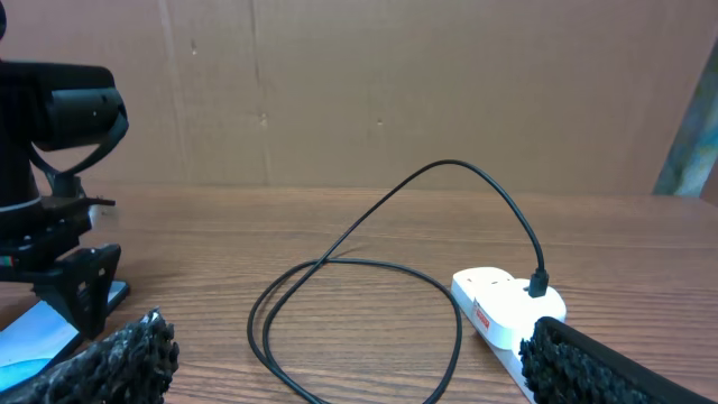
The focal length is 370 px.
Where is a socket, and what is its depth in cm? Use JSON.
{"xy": [493, 312], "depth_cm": 29.1}
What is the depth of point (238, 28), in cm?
54.2
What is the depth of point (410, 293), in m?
0.38
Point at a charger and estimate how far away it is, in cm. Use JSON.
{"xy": [539, 284], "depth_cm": 28.7}
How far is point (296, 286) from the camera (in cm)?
39.1
